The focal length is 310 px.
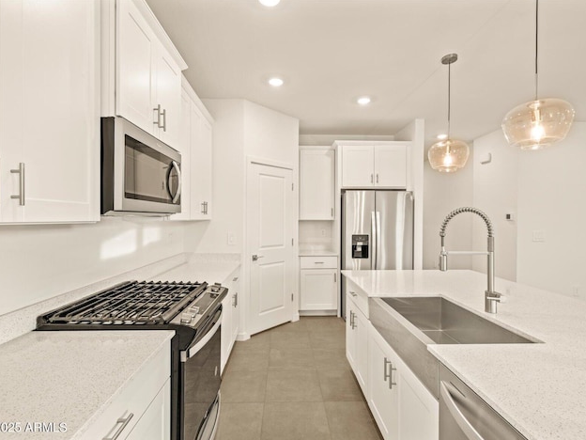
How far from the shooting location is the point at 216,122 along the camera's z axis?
351 centimetres

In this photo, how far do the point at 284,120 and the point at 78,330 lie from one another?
11.0 ft

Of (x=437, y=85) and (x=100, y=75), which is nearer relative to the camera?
(x=100, y=75)

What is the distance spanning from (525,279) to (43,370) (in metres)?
5.38

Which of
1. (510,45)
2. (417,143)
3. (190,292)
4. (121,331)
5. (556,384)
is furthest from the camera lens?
(417,143)

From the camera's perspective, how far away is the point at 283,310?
392cm

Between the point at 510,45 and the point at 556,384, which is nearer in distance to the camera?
the point at 556,384

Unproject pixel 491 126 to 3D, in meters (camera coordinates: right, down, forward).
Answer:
(2.97, -1.40, 4.72)

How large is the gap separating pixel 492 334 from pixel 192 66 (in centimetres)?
293

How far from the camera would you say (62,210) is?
3.35 ft

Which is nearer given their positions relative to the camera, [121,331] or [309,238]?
[121,331]

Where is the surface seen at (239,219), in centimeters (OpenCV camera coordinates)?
(-58, 0, 344)

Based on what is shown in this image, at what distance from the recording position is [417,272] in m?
2.68

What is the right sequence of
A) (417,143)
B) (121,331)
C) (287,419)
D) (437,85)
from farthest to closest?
(417,143)
(437,85)
(287,419)
(121,331)

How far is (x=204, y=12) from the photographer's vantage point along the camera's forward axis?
2.04 m

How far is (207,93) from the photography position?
3.37 metres

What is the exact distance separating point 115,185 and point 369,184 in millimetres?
3588

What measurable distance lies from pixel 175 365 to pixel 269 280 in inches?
98.7

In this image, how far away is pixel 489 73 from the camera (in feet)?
9.73

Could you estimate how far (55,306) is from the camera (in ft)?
4.41

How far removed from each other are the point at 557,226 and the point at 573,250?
0.40 m

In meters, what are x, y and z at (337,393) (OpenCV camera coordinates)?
(0.34, 1.31, 2.38)

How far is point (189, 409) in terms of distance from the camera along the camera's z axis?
1.32 meters
